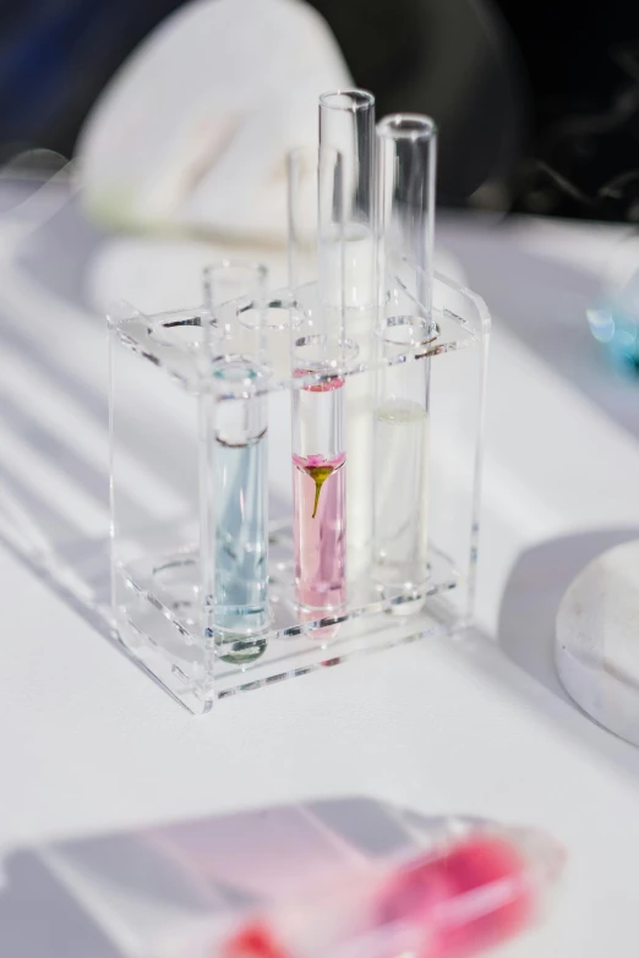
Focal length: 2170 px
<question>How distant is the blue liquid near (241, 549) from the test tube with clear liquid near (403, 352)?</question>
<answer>7 cm</answer>
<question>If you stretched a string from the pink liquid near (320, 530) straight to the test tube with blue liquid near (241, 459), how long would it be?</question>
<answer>4 cm</answer>
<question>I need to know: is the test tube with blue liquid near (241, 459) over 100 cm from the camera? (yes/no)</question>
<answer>No</answer>
